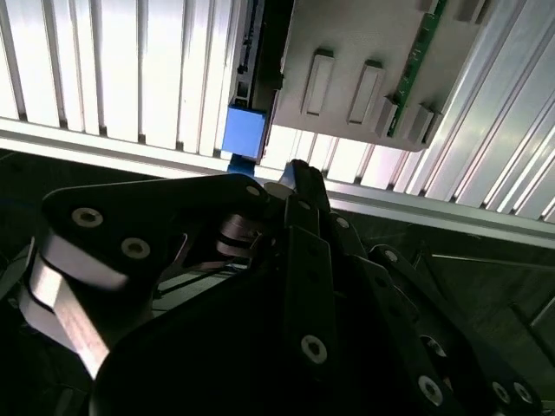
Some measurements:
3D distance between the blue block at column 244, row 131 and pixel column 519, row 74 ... 11.5 inches
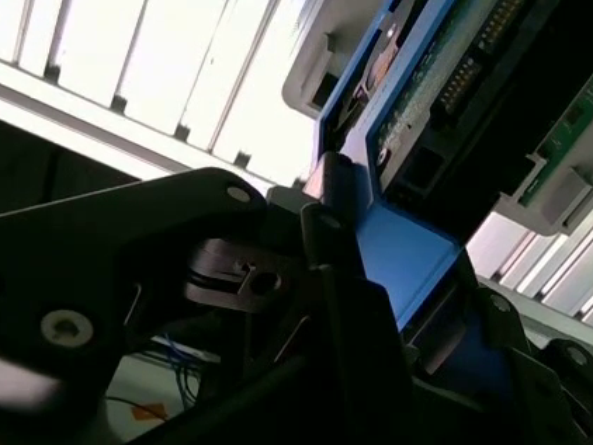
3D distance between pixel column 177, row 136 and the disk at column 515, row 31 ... 10.5 inches
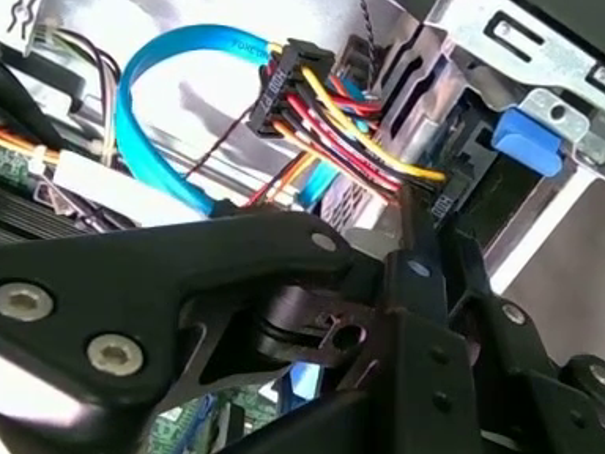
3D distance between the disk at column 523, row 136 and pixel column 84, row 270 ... 3.9 inches
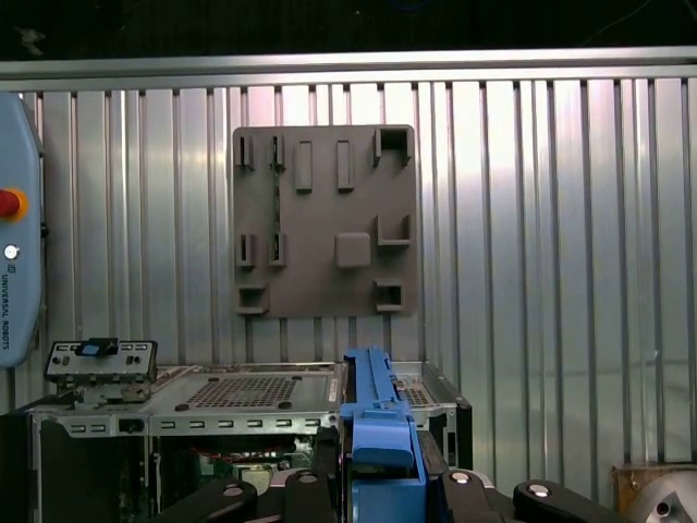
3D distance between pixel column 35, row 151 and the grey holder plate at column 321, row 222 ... 12.4 inches
